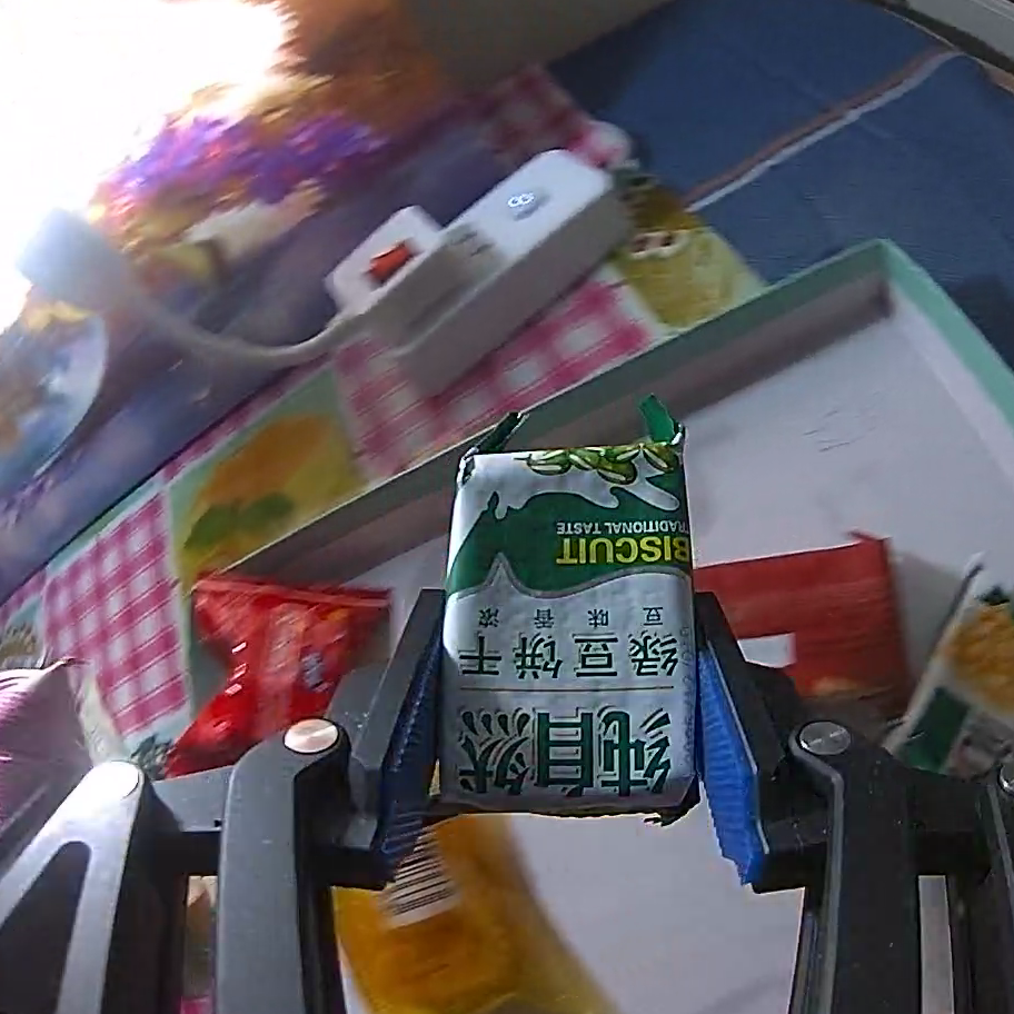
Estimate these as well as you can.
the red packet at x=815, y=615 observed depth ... 16.2 centimetres
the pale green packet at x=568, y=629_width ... 3.9 centimetres
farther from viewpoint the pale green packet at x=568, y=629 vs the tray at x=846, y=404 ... The tray
